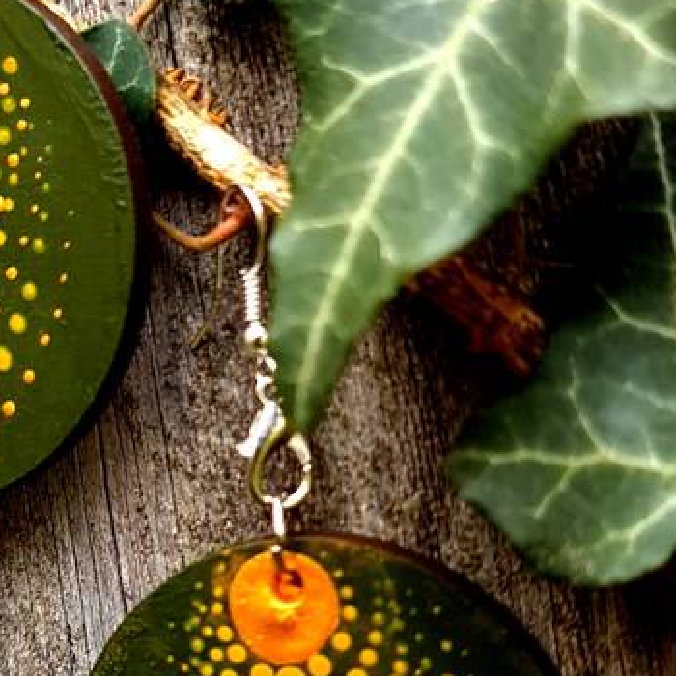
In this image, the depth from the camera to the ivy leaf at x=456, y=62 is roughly 0.15 m.
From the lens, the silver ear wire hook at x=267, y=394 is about 0.18 m away.
